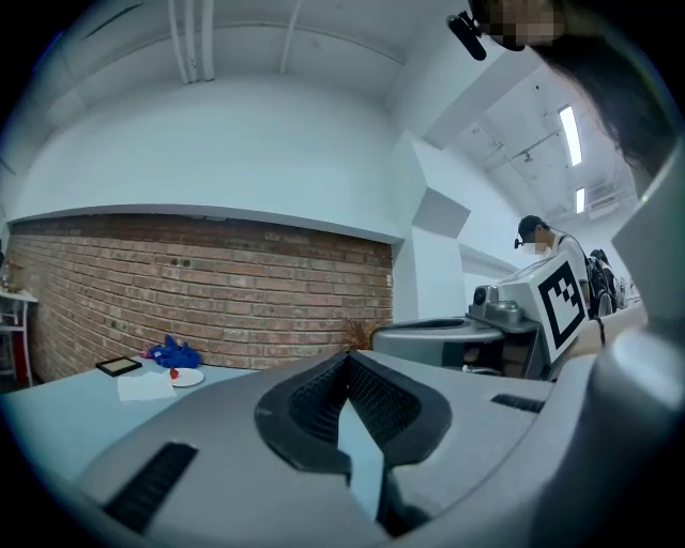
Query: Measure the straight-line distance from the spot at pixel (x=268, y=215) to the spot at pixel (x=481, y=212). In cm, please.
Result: 187.5
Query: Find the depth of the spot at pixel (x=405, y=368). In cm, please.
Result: 8.0
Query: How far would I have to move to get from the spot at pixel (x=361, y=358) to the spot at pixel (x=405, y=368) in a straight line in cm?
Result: 3.0
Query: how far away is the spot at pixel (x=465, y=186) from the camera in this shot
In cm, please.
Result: 128.6
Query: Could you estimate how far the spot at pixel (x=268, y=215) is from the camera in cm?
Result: 63.4
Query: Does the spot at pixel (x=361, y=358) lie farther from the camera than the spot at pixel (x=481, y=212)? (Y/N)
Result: N
